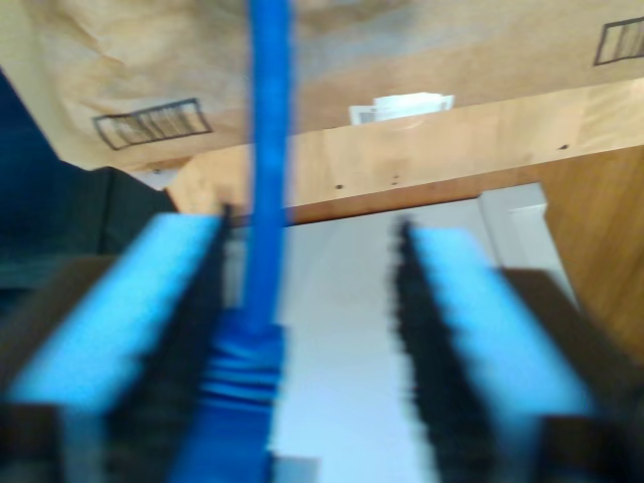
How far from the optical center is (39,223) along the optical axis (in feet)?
3.341

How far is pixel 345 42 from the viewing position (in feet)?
1.286

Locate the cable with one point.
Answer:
(267,151)

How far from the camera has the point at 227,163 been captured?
0.596 meters

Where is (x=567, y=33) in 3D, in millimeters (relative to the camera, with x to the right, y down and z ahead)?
(154, -133, 400)

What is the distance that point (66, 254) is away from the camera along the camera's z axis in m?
1.030

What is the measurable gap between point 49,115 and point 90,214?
0.747m

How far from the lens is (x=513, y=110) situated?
596 mm

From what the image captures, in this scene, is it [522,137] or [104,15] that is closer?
[104,15]

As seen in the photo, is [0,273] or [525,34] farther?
[0,273]

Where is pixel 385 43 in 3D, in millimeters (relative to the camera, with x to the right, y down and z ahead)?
(36, -125, 395)

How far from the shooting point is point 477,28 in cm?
39.2

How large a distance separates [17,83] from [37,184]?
70.6cm

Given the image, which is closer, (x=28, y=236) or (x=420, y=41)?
(x=420, y=41)

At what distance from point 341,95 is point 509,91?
0.120 meters

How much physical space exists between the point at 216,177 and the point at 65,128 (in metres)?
0.191

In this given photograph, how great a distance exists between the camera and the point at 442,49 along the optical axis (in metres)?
0.402

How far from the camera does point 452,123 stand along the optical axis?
23.66 inches
